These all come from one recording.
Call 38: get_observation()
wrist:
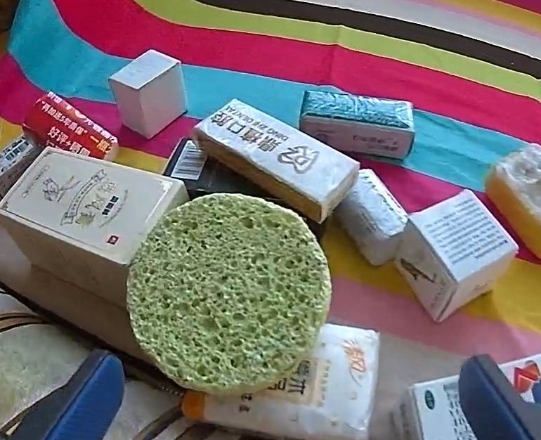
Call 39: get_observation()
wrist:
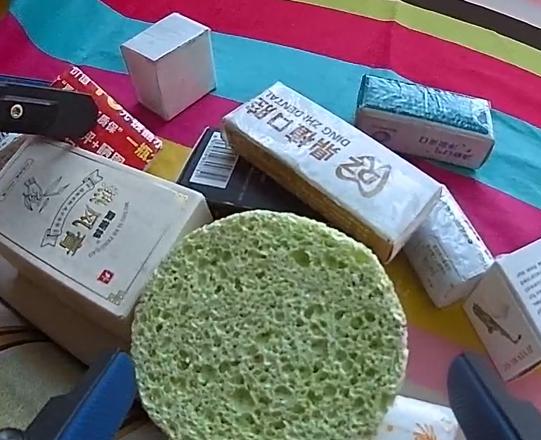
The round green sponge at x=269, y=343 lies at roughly 11 centimetres from the camera.
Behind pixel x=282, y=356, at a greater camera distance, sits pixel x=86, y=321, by 7 centimetres.
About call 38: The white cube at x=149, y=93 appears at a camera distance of 27 centimetres.
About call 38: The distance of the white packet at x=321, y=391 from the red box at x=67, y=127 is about 20 centimetres.
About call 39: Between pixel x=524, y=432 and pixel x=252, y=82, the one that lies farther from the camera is pixel x=252, y=82.
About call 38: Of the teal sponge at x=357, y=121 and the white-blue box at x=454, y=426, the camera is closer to the white-blue box.
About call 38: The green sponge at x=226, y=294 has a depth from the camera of 16 centimetres.
